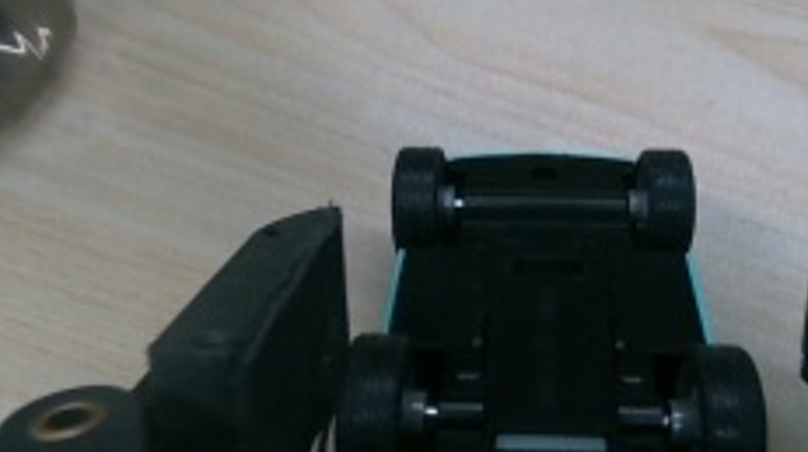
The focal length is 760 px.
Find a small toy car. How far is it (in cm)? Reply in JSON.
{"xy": [554, 425], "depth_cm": 6.7}
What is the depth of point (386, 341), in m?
0.069
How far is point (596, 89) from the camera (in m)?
0.136
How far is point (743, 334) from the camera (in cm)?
11.9
